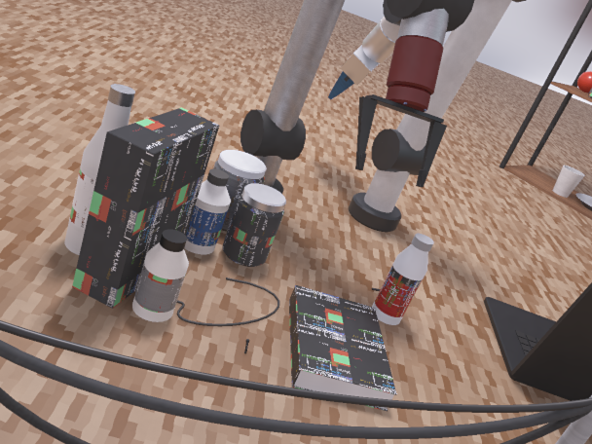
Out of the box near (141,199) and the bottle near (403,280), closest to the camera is the box.
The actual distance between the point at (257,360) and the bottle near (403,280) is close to twenty-seven centimetres.
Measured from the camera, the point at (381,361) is seventy-eight centimetres away.
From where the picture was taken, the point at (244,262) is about ninety-two centimetres away.
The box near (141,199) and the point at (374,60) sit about seventy-four centimetres from each other.
